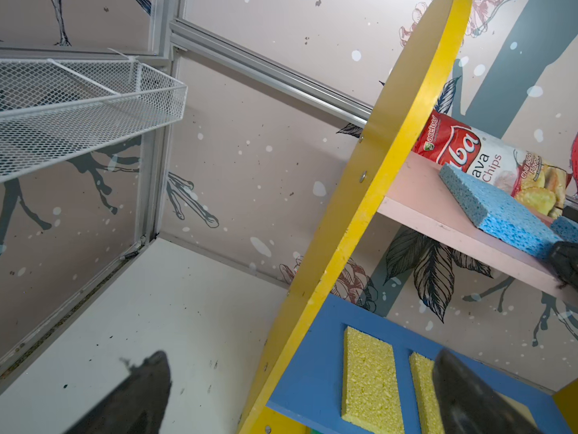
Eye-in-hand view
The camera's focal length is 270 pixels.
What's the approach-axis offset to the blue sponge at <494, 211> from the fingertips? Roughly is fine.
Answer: ~0.12 m.
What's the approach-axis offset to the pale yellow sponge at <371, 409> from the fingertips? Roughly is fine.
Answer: ~0.13 m.
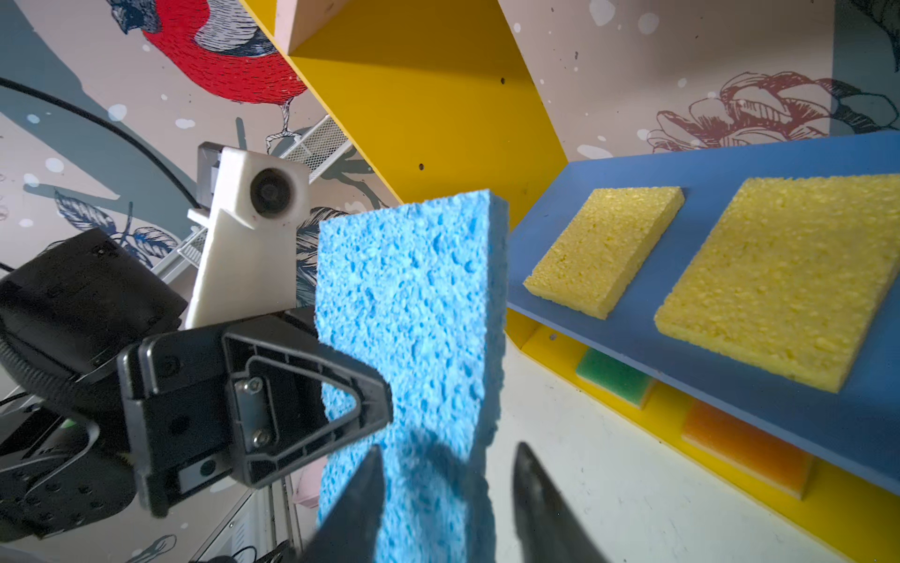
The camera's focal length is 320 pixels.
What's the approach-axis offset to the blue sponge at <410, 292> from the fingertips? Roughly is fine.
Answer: ~0.03 m.
